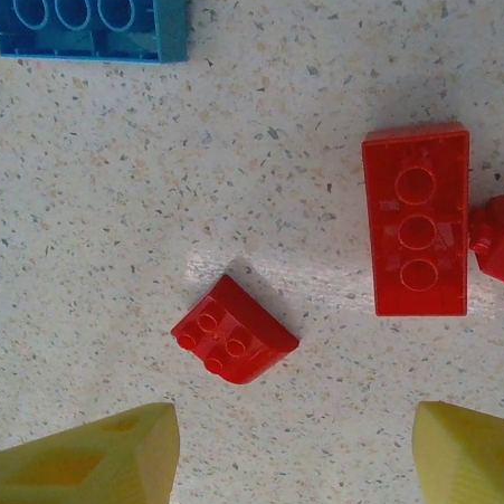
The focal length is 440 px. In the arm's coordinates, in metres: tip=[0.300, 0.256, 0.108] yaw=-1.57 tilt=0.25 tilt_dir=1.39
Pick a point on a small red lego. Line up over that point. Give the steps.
Small red lego: at (234, 330)
Spot straight below the gripper: (350, 252)
Error right in the image ≈ -0.046 m
Error up in the image ≈ -0.032 m
Image right, in the arm's axes = (cos(yaw), sin(yaw)) = (cos(-1.57), sin(-1.57)) = (0.001, -1.000)
Image up, in the arm's axes = (-sin(yaw), cos(yaw)) = (1.000, 0.001)
Move = error right × image right + error up × image up = -0.046 × (0.001, -1.000) + (-0.032) × (1.000, 0.001) = (-0.032, 0.046) m
Target = tip + move = (0.300, 0.256) + (-0.032, 0.046) = (0.268, 0.302) m
Length of the move = √((-0.032)² + 0.046²) = 0.056 m
Lined up already (within 0.02 m)? 0.056 ≥ 0.02, so no
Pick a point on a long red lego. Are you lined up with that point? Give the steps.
Long red lego: at (416, 220)
Spot straight below the gripper: (350, 252)
Error right in the image ≈ 0.023 m
Error up in the image ≈ 0.023 m
Image right, in the arm's axes = (cos(yaw), sin(yaw)) = (cos(-1.57), sin(-1.57)) = (0.001, -1.000)
Image up, in the arm's axes = (-sin(yaw), cos(yaw)) = (1.000, 0.001)
Move = error right × image right + error up × image up = 0.023 × (0.001, -1.000) + 0.023 × (1.000, 0.001) = (0.023, -0.023) m
Target = tip + move = (0.300, 0.256) + (0.023, -0.023) = (0.323, 0.233) m
Length of the move = √(0.023² + (-0.023)²) = 0.033 m
Lined up (within 0.02 m)? 0.033 ≥ 0.02, so no
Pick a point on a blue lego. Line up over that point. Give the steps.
Blue lego: at (86, 22)
Spot straight below the gripper: (350, 252)
Error right in the image ≈ -0.086 m
Error up in the image ≈ 0.085 m
Image right, in the arm's axes = (cos(yaw), sin(yaw)) = (cos(-1.57), sin(-1.57)) = (0.001, -1.000)
Image up, in the arm's axes = (-sin(yaw), cos(yaw)) = (1.000, 0.001)
Move = error right × image right + error up × image up = -0.086 × (0.001, -1.000) + 0.085 × (1.000, 0.001) = (0.085, 0.086) m
Target = tip + move = (0.300, 0.256) + (0.085, 0.086) = (0.385, 0.342) m
Length of the move = √(0.085² + 0.086²) = 0.121 m
Lined up already (within 0.02 m)? 0.121 ≥ 0.02, so no
